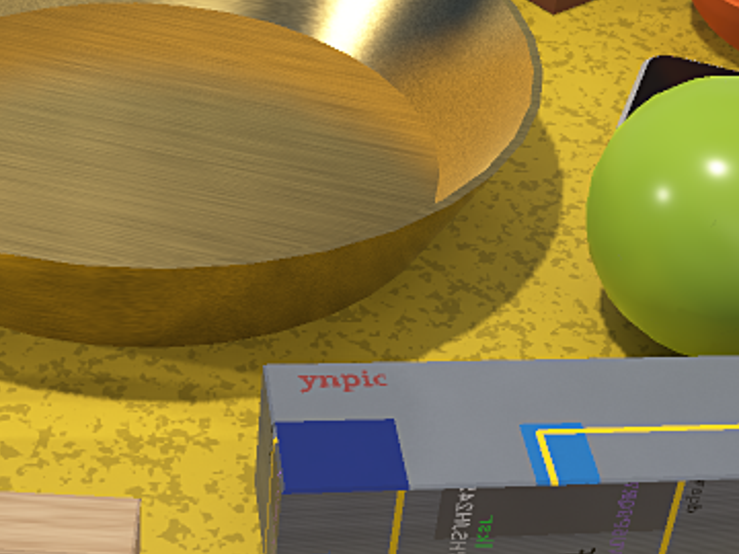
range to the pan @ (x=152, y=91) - 58.4 cm
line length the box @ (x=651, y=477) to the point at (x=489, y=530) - 3.9 cm
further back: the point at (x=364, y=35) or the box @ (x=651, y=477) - the point at (x=364, y=35)
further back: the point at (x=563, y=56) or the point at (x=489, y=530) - the point at (x=563, y=56)
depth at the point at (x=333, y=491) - 38.9 cm
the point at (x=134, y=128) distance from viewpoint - 56.5 cm
